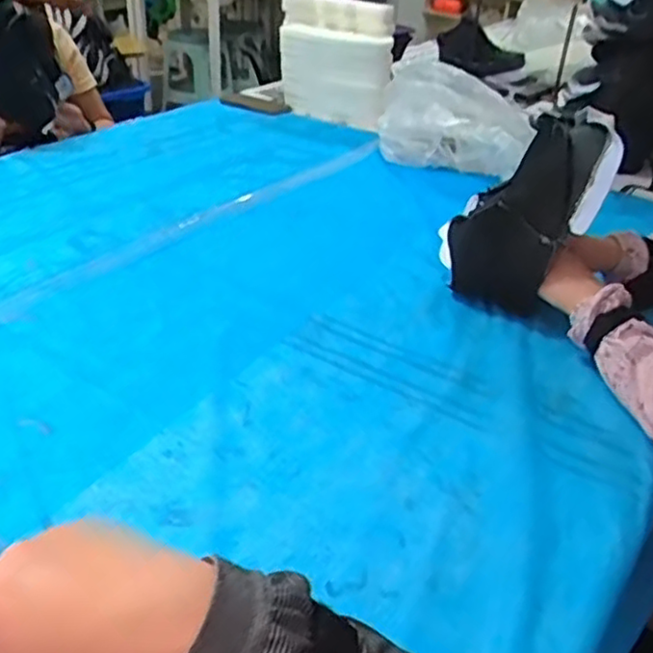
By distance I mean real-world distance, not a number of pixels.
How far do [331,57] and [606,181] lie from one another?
3.055 feet

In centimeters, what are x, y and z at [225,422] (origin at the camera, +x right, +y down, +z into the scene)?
(-10.2, 9.8, 71.3)

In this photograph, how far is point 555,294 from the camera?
0.89 m

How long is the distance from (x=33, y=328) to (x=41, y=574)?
58.1cm

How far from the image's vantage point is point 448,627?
528 mm

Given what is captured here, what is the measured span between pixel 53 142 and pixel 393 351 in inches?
38.41

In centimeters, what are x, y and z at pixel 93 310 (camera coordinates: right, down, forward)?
(-29.4, -2.0, 88.6)

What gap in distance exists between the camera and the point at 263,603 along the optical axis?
32.1 centimetres

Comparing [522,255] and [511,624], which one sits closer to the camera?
[511,624]

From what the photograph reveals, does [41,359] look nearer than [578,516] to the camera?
No

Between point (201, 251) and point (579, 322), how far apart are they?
545 mm

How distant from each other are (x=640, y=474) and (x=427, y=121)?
2.770 ft

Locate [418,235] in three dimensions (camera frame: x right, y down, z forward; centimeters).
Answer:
(15.3, -15.2, 116.6)

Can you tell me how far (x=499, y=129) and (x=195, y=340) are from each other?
76.3 centimetres

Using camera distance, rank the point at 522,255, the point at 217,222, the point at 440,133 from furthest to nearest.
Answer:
the point at 440,133 → the point at 217,222 → the point at 522,255

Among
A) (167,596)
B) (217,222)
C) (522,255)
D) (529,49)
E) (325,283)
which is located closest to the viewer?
(167,596)

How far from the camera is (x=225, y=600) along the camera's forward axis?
312mm

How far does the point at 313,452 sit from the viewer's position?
2.259 feet

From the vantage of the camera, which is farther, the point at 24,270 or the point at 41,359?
the point at 24,270

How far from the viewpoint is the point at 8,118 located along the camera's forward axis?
53.96 inches

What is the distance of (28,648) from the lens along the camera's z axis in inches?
11.99

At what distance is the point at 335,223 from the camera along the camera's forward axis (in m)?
1.23

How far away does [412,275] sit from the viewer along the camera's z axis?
102.3cm
